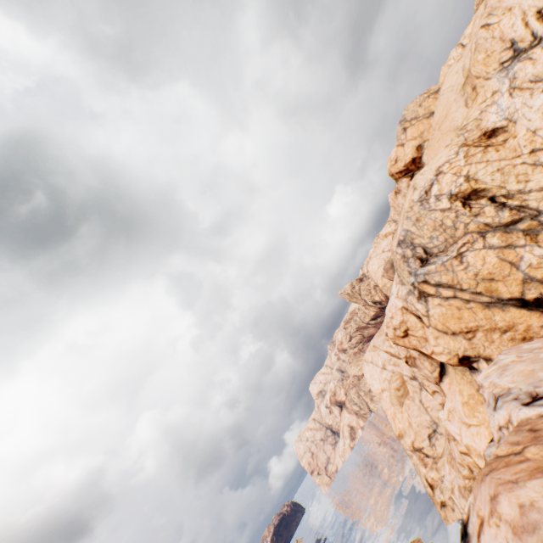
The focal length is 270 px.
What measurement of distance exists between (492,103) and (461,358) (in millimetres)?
23259

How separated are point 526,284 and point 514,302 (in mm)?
1746

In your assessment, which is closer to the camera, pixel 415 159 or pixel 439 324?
pixel 439 324

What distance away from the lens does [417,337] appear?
29594mm

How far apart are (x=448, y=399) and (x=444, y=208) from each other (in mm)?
20833

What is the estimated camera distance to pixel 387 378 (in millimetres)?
49594

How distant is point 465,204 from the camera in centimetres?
2239

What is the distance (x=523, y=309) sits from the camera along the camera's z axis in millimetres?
20938

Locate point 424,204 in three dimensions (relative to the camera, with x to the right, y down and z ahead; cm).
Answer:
(1408, -612, 2495)

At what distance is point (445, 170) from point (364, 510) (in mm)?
86909

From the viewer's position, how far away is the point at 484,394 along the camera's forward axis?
40.8 feet

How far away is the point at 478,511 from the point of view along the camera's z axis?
7.73m

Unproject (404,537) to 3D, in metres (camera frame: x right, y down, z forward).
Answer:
(22.25, 44.58, 45.50)

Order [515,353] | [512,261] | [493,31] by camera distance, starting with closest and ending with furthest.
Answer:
[515,353] → [512,261] → [493,31]

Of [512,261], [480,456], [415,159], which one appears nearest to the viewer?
[512,261]

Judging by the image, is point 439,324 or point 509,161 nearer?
point 509,161

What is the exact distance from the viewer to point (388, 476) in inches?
2739

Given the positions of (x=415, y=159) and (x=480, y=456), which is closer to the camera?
(x=480, y=456)

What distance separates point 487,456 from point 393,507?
6316 centimetres

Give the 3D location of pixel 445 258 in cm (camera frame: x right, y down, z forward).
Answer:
(1514, -114, 2358)

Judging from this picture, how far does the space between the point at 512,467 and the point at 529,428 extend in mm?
1874

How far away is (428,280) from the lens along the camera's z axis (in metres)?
24.7

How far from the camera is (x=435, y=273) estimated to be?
24.1m
